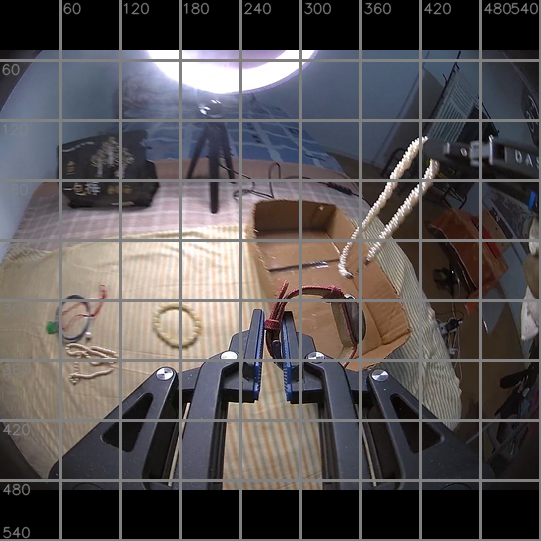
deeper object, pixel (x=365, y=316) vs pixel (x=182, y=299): Pixel (x=365, y=316).
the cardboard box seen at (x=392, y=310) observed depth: 26.6 centimeters.
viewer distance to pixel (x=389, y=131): 152.9 centimeters.
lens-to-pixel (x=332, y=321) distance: 28.0 centimeters.
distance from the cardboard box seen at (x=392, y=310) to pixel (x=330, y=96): 175.7 centimeters.
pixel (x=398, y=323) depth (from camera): 25.2 centimeters.
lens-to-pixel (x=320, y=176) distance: 55.3 centimeters.
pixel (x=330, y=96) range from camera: 123.7 centimeters.
